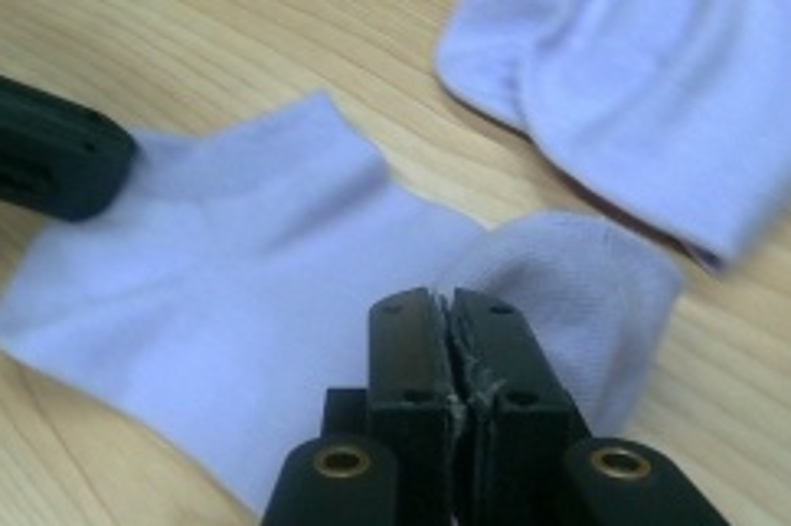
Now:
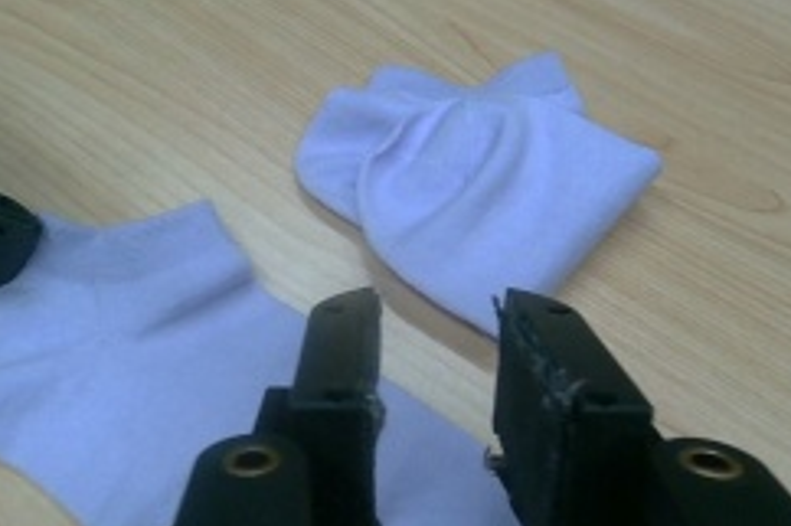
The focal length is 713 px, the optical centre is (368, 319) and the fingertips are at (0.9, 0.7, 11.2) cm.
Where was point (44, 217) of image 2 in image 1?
[137, 133]
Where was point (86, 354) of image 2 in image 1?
[197, 282]
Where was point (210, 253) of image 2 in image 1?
[335, 149]
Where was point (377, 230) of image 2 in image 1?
[547, 130]
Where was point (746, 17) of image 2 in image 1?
out of view
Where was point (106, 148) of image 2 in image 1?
[212, 63]
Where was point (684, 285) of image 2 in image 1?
out of view
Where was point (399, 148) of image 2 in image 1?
[569, 32]
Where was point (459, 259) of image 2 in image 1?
[660, 159]
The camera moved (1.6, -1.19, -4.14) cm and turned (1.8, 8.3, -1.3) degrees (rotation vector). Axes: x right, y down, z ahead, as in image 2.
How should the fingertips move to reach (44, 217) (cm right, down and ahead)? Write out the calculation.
Match in image 1: (137, 133)
Lens distortion: small
With the camera's turn undone = (137, 133) rotated by (-1.8, -8.3, 1.3) degrees = (23, 140)
Disparity in y = 140 − 217 = -77 px
Pixels from centre = 140 − 319 = -179 px
Depth = (focal length × move down − pixels from centre × move ahead) ÷ disparity = (713 × (-1.19) − (-179) × (-4.14)) ÷ (-77) = (-848.47 − 741.06) ÷ (-77) = -1589.53 ÷ (-77) = 20.6 cm
Right of the camera = (x − centre x) × depth ÷ focal length = (44 − 368) × 20.6 ÷ 713 = -9.4 cm
Down from the camera = (y − centre y) × depth ÷ focal length = (217 − 319) × 20.6 ÷ 713 = -2.9 cm
From the fingertips = (right, down, depth) − fingertips = (-9.4, -2.9, 20.6) − (0.9, 0.7, 11.2) = (-10.3, -3.6, 9.4) cm
Between the fingers? no
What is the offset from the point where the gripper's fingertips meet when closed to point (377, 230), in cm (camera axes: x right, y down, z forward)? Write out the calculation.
Match in image 1: (547, 130)
Lens distortion: small
With the camera's turn undone = (547, 130) rotated by (-1.8, -8.3, 1.3) degrees = (443, 161)
Disparity in y = 161 − 230 = -69 px
Pixels from centre = 161 − 319 = -158 px
Depth = (focal length × move down − pixels from centre × move ahead) ÷ disparity = (713 × (-1.19) − (-158) × (-4.14)) ÷ (-69) = (-848.47 − 654.12) ÷ (-69) = -1502.59 ÷ (-69) = 21.8 cm
Right of the camera = (x − centre x) × depth ÷ focal length = (377 − 368) × 21.8 ÷ 713 = 0.3 cm
Down from the camera = (y − centre y) × depth ÷ focal length = (230 − 319) × 21.8 ÷ 713 = -2.7 cm
From the fingertips = (right, down, depth) − fingertips = (0.3, -2.7, 21.8) − (0.9, 0.7, 11.2) = (-0.6, -3.4, 10.6) cm
Between the fingers? no
